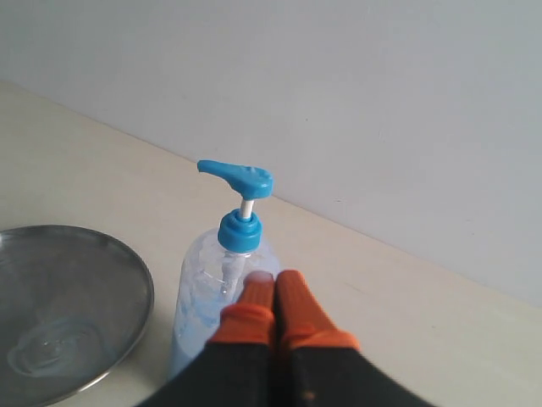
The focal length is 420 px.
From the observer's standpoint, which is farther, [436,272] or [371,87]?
[436,272]

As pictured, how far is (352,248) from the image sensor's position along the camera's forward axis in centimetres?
69.8

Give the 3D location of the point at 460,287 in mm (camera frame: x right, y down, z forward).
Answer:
(304, 159, 672)

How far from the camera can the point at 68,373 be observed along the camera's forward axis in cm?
42.6

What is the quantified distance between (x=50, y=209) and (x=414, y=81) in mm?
561

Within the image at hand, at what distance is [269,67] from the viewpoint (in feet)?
2.189

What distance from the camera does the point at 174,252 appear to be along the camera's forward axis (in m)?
0.606

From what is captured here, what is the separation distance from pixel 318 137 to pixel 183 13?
0.980 feet

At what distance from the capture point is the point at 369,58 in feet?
1.962

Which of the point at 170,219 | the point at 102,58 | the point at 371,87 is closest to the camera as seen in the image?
the point at 371,87

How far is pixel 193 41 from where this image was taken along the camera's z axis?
70.3 cm

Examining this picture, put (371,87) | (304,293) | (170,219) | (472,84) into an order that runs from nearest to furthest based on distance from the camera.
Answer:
(304,293), (472,84), (371,87), (170,219)

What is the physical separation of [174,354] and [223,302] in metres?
0.112

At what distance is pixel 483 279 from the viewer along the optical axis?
68.4 centimetres

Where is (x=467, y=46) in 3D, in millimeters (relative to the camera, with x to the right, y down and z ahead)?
(253, -181, 541)

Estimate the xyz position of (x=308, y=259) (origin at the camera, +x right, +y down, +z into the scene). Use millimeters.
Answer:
(61, 113, 655)

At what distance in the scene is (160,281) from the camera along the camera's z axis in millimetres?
554

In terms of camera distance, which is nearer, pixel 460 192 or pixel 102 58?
pixel 460 192

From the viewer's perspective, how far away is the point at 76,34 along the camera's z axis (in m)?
0.797

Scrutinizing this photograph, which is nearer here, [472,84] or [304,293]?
[304,293]

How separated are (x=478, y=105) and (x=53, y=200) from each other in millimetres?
631

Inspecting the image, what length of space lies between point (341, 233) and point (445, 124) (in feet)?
0.815

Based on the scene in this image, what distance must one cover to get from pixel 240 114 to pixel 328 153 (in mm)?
168
